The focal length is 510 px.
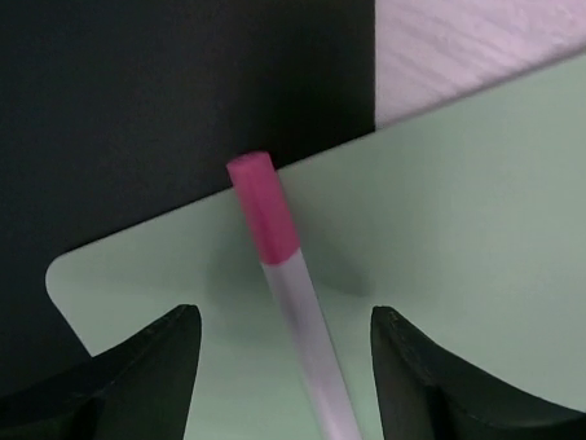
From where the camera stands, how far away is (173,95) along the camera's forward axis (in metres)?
0.14

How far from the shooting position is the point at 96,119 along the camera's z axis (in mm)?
149

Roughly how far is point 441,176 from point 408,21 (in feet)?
0.14

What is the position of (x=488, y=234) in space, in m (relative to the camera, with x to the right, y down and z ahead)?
(0.059, 0.005, 0.151)

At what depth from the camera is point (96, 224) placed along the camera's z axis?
160 mm

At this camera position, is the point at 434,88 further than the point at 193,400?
No

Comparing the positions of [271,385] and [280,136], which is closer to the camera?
[280,136]

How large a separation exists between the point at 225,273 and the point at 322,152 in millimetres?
50

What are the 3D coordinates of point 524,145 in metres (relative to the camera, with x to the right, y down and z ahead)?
(0.065, -0.021, 0.141)

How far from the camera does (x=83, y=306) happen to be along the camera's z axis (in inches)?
6.72

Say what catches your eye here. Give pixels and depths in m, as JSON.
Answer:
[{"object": "pink pen", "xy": [276, 219], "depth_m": 0.145}, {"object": "green clipboard", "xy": [520, 228], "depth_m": 0.150}]

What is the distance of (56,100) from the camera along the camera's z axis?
0.486 ft

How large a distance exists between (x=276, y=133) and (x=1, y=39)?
0.261 ft

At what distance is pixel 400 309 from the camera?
6.39 inches

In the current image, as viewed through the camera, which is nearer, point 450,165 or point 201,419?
point 450,165

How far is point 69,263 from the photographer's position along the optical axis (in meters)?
0.17

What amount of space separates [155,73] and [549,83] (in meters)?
0.11

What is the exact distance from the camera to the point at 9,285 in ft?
0.56
